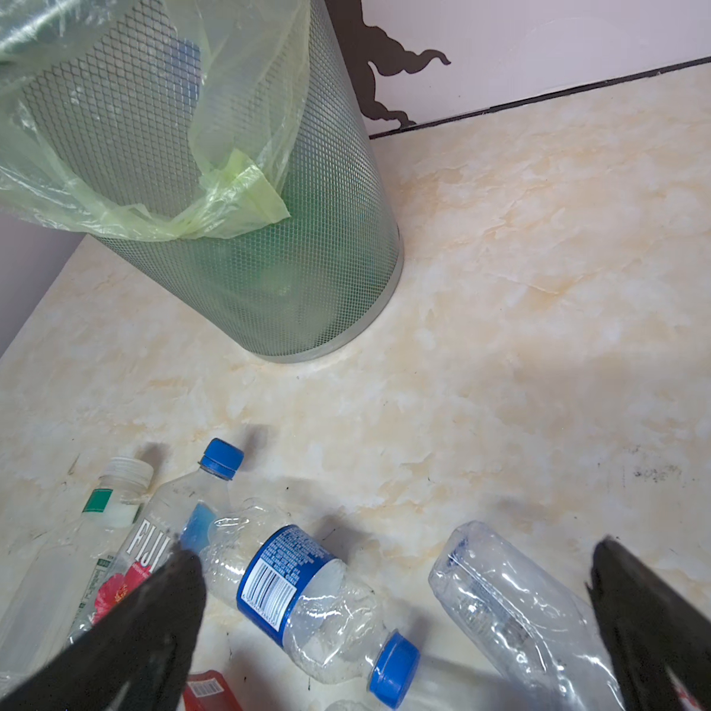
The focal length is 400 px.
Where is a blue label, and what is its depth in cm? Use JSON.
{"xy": [291, 556], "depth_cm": 25.4}
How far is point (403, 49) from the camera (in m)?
0.51
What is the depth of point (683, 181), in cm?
35.6
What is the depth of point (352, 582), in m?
0.25
